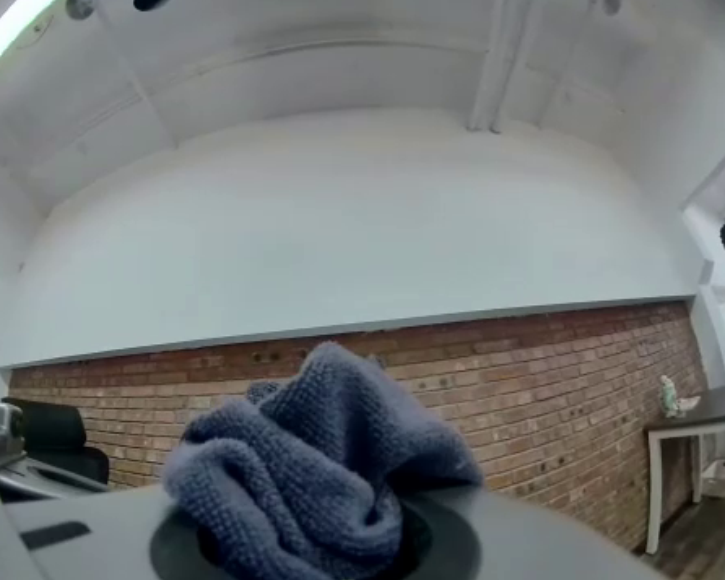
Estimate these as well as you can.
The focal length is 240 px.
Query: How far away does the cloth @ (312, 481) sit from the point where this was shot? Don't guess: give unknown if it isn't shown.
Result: 5.3 centimeters
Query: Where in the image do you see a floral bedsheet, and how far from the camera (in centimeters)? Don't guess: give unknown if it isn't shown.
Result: unknown
